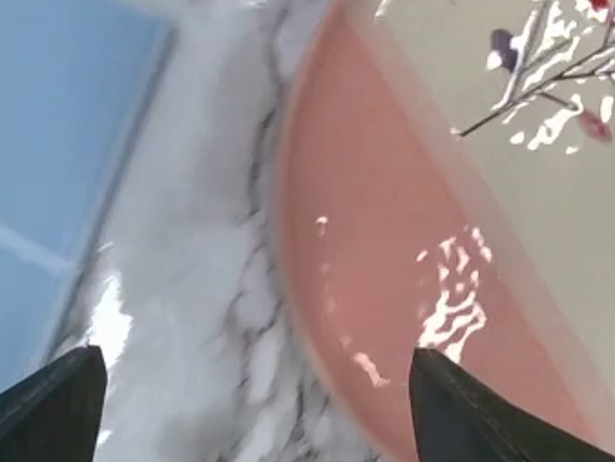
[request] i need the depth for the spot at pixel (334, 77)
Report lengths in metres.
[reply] 0.195 m
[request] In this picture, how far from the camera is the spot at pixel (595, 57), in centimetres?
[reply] 20.1 cm
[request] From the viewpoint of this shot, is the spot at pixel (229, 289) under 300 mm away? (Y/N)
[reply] Y
